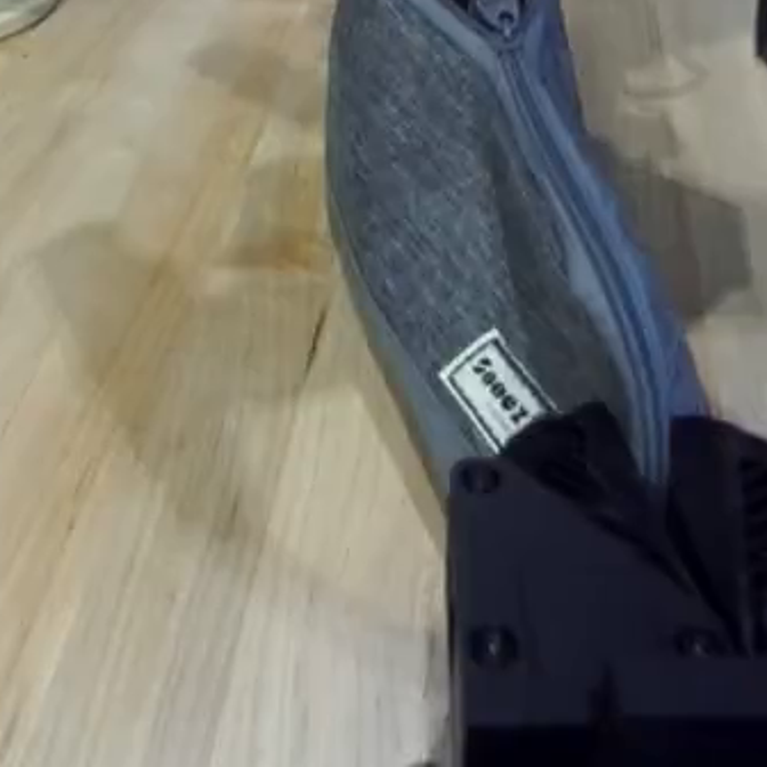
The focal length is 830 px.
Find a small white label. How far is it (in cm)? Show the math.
Pixel: (501, 386)
Edges: (463, 411), (522, 368)
Size in pixels = sqrt((522 - 463)^2 + (411 - 368)^2) = 73 px
Actual size: about 2.0 cm
Distance from the camera = focal length * actual size / size in pixels = 830 * 2.0 / 73 = 22.7 cm
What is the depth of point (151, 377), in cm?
27.9
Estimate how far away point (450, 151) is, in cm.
23.9
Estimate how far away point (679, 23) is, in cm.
42.7
